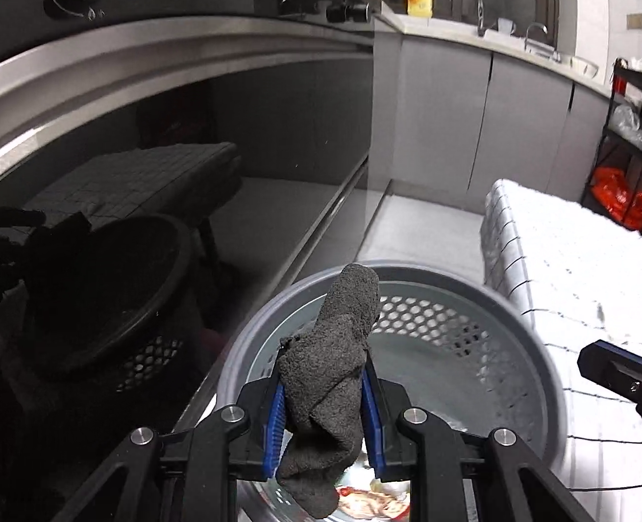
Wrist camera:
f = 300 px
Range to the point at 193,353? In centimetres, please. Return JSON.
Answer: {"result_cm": 25.8}
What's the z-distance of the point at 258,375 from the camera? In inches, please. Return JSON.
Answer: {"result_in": 8.9}
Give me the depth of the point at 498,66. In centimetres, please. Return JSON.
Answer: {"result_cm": 81.4}
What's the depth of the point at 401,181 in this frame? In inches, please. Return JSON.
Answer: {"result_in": 50.8}
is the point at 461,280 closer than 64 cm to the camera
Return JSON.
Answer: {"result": true}
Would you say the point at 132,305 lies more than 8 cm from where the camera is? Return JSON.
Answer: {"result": true}
